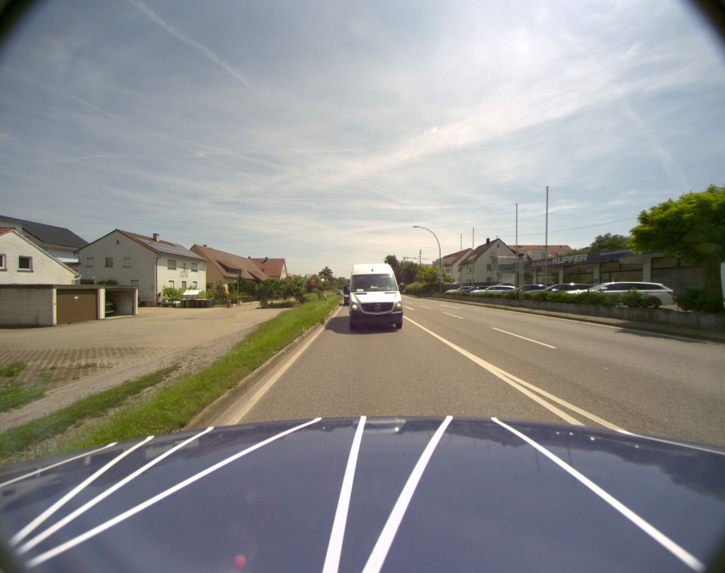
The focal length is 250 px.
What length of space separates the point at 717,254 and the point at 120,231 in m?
46.7

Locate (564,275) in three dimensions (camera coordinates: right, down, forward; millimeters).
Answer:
(21932, -1567, 27918)

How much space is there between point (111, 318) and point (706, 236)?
32195 mm

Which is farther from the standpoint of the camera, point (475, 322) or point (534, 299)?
point (534, 299)

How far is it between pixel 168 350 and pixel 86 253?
34.5 metres

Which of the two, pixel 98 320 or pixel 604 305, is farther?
pixel 98 320

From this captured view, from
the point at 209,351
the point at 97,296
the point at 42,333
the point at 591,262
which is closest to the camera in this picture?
the point at 209,351

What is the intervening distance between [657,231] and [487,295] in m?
13.2

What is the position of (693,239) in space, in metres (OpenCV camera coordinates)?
(9.90, -1.51, 7.64)

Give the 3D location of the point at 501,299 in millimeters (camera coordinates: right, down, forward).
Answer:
(10422, 766, 19222)

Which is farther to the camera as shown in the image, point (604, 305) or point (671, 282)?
point (671, 282)

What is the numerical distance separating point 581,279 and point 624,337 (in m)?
37.4

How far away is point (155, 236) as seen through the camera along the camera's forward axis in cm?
3526

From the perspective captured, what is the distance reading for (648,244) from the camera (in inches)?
335

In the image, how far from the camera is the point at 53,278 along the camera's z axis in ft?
67.0

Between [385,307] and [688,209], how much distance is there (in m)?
9.69

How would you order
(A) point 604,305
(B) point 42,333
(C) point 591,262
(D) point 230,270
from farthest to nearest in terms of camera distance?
1. (D) point 230,270
2. (C) point 591,262
3. (B) point 42,333
4. (A) point 604,305

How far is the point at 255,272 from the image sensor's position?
62.9 metres

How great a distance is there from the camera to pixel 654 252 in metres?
8.85

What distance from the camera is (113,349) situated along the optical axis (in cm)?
939

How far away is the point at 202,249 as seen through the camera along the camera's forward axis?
47255 millimetres

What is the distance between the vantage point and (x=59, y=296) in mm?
15842

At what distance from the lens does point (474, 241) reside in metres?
25.0
